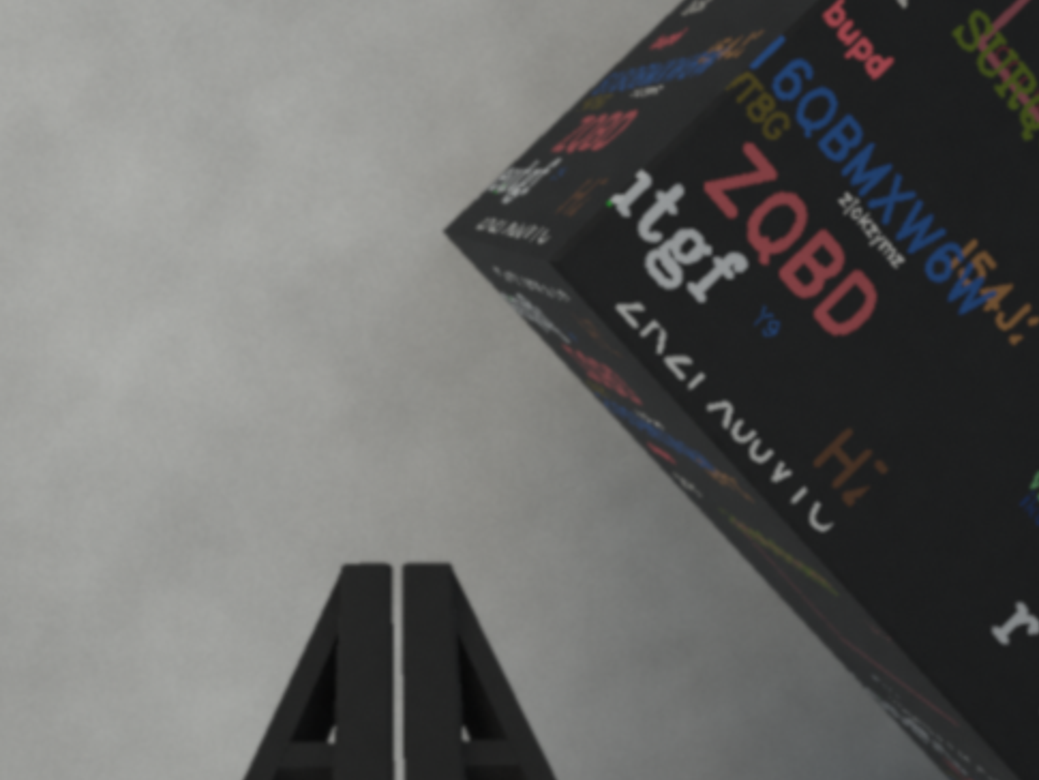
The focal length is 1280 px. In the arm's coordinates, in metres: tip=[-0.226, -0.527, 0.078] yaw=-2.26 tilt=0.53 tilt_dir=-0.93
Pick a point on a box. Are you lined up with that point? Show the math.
Box: pixel (986, 283)
Spot straight below the gripper: (321, 431)
Gap right in the picture ≈ 0.077 m
Gap up in the picture ≈ 0.031 m
Picture right, in the arm's axes = (cos(yaw), sin(yaw)) = (cos(-2.26), sin(-2.26)) = (-0.636, -0.772)
Picture up, in the arm's axes = (-sin(yaw), cos(yaw)) = (0.772, -0.636)
Move = gap right × picture right + gap up × picture up = 0.077 × (-0.636, -0.772) + 0.031 × (0.772, -0.636) = (-0.025, -0.079) m
Goal = tip + move = (-0.226, -0.527) + (-0.025, -0.079) = (-0.251, -0.606) m
Length of the move = √((-0.025)² + (-0.079)²) = 0.083 m
Lined up (within 0.02 m)? 0.083 ≥ 0.02, so no
